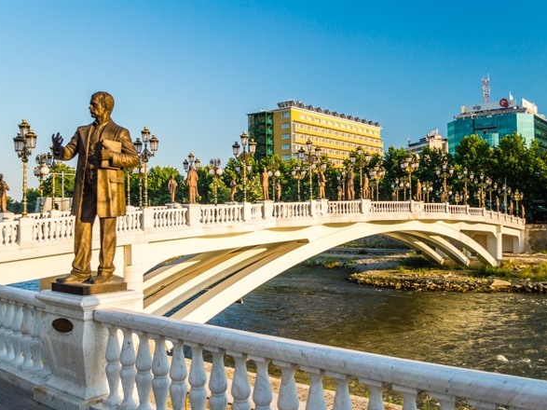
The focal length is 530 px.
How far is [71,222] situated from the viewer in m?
14.5

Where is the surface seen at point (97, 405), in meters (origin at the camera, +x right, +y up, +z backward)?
(-1.55, -1.77, -4.66)

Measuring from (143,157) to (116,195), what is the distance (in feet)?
54.6

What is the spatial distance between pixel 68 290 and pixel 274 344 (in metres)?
2.52

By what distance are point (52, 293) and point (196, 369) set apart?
199 centimetres

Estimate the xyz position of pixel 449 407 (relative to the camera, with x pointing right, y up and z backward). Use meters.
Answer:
(0.94, -1.08, -2.81)

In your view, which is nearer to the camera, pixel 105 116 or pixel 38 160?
pixel 105 116

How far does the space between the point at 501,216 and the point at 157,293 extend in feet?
125

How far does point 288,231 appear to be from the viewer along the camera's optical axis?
22.4m

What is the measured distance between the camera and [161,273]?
743 inches

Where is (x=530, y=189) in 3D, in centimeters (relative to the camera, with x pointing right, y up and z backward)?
(3013, 180, -6155)

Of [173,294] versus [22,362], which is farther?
[173,294]

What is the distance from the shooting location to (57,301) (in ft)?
16.2

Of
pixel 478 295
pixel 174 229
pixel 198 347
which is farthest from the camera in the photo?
pixel 478 295

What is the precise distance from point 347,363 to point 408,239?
121ft

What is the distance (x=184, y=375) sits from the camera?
4.17 meters

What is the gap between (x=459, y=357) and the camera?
20134 millimetres

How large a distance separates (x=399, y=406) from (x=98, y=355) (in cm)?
617

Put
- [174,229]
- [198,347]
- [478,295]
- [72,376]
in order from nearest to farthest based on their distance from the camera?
[198,347] → [72,376] → [174,229] → [478,295]

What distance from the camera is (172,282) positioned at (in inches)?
810

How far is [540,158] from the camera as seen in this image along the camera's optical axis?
60.9m

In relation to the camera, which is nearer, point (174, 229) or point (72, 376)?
point (72, 376)

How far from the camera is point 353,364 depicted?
3.15 meters
